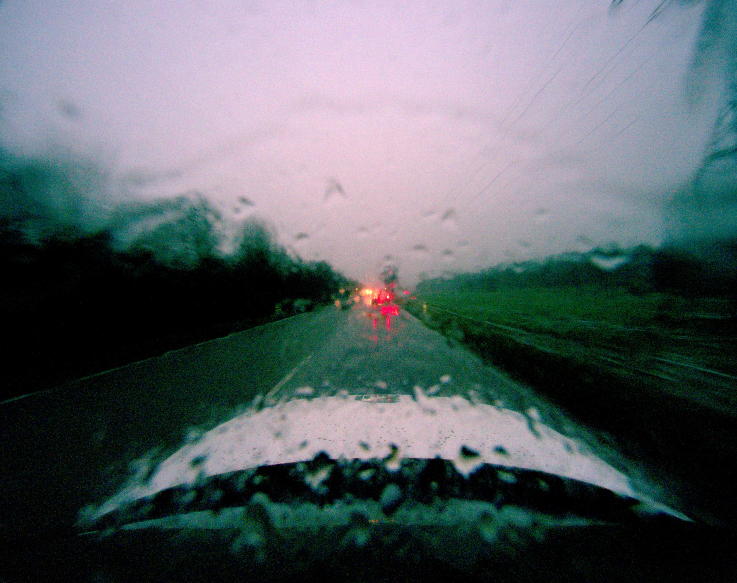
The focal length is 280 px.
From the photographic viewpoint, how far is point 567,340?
43.9ft

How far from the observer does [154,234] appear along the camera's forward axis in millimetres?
12134

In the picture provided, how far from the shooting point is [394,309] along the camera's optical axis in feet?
74.6

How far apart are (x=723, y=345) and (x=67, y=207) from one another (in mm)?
23830

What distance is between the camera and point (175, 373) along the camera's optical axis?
5.38 m

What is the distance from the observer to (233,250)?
21048 millimetres

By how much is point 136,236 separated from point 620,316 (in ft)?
117

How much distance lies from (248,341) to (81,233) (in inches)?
276

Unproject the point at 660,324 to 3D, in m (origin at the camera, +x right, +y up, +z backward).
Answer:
(19.30, -2.31, -18.55)

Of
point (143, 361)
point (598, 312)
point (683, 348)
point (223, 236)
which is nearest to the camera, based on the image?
point (143, 361)

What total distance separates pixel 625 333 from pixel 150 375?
1881 centimetres

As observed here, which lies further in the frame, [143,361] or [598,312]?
[598,312]

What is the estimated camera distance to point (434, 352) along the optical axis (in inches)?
260

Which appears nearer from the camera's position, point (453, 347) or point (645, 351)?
point (453, 347)

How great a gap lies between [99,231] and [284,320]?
855 centimetres

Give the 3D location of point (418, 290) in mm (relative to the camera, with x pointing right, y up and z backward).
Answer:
(2827, -62, -17484)

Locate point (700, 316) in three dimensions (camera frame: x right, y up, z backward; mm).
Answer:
(28176, -2223, -23745)

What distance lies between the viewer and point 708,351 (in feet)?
31.3

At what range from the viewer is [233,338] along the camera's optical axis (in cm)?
943

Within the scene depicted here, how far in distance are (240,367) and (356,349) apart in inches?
104

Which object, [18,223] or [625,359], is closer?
[625,359]

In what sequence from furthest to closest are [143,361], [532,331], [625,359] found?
[532,331] → [625,359] → [143,361]

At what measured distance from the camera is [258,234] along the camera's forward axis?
23.0 m
